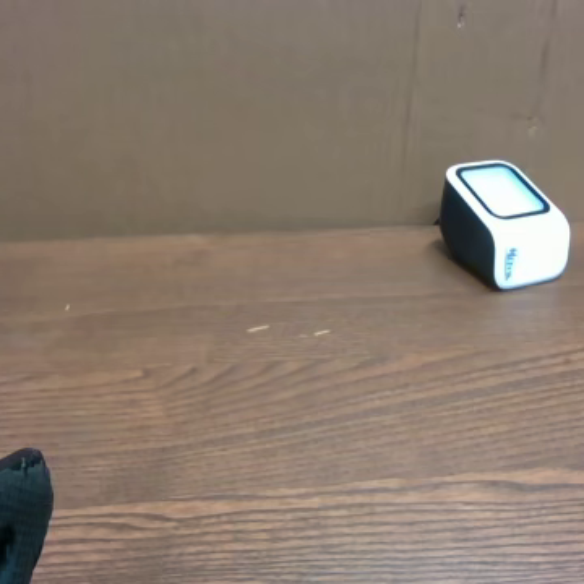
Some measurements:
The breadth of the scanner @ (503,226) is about 4.2 inches.
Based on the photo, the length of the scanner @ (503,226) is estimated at 5.8 inches.
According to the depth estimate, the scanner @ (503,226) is 19.0 inches from the camera.
